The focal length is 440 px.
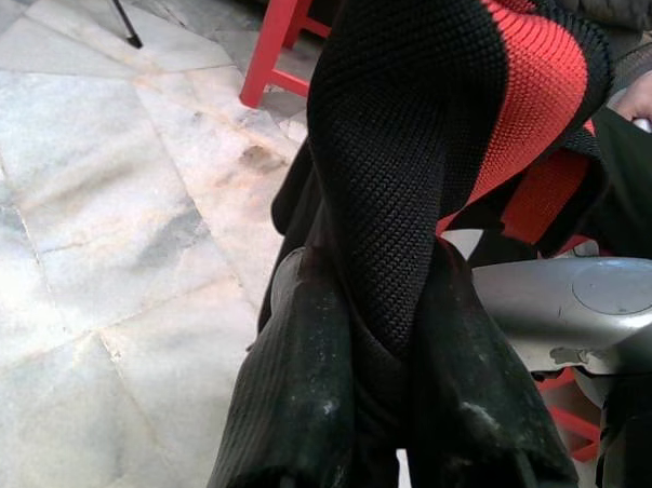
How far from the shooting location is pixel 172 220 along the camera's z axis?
3.139 feet

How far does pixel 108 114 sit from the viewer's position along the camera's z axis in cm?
103.4

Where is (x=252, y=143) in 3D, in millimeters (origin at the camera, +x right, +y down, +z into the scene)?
(-193, -267, 1146)

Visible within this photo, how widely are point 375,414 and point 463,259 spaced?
0.030m

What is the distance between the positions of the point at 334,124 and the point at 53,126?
1.121 meters

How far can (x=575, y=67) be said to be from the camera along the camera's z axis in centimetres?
6.5

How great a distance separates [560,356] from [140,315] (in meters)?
0.733

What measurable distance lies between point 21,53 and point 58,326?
71.2 centimetres

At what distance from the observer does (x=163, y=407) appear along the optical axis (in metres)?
0.764

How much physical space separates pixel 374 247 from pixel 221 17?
152.4 centimetres

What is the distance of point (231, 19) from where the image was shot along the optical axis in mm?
1377

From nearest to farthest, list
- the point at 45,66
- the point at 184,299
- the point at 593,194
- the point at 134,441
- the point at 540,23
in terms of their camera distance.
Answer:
1. the point at 540,23
2. the point at 593,194
3. the point at 134,441
4. the point at 184,299
5. the point at 45,66

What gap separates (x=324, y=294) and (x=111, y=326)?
848mm

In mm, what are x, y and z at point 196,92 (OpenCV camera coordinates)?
(-349, -409, 1167)

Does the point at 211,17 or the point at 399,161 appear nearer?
the point at 399,161

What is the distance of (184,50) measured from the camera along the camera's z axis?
1.234 m

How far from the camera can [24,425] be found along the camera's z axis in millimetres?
686

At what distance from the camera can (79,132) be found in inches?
38.79

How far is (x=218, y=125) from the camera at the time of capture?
1.137 meters

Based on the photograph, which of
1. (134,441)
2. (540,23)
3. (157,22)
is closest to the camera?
(540,23)

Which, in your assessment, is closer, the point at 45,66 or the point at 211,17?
the point at 45,66

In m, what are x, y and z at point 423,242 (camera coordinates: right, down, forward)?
(0.015, 0.000, 0.065)
